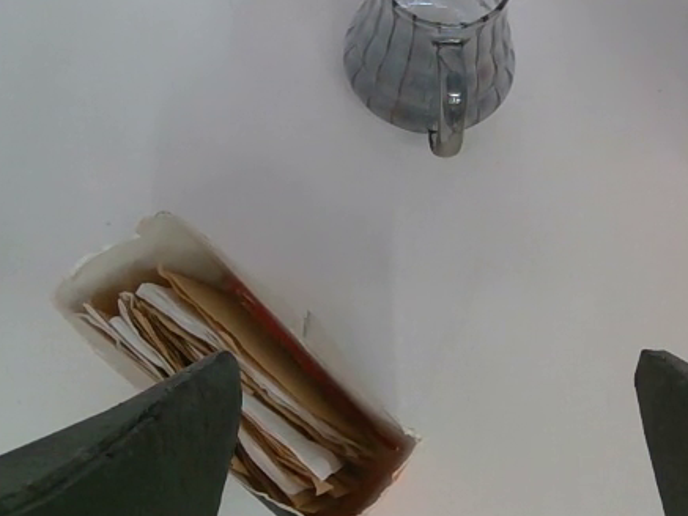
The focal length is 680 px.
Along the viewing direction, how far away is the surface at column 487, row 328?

394 mm

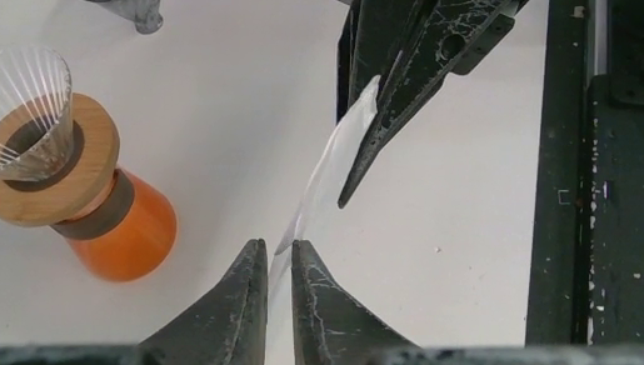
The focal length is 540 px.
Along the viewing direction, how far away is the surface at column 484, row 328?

404 mm

